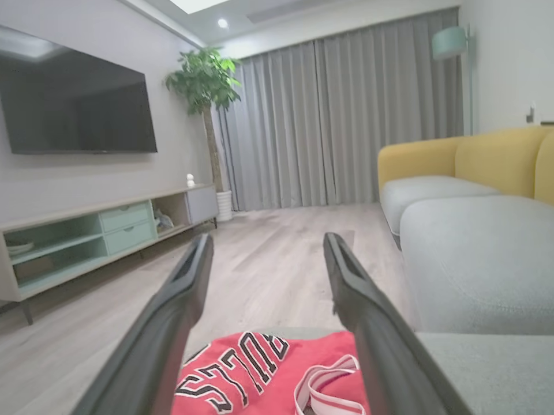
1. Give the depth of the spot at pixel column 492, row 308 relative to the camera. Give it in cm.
Approx. 52cm.
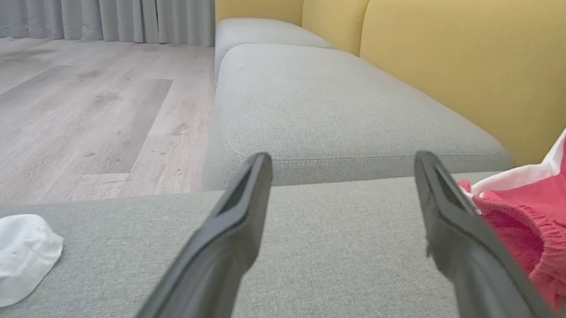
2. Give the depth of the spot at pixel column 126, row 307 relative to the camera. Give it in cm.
Approx. 24cm.
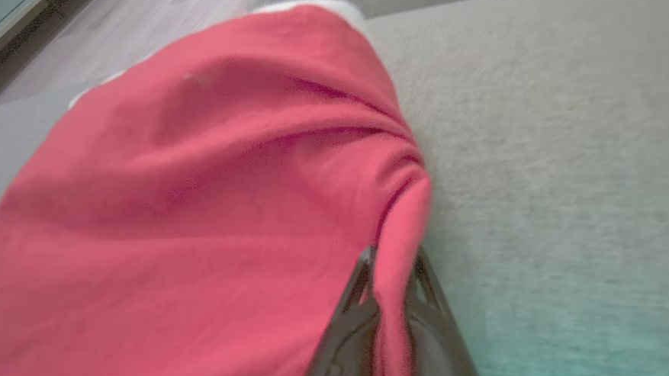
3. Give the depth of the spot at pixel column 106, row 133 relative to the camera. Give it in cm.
Approx. 12cm.
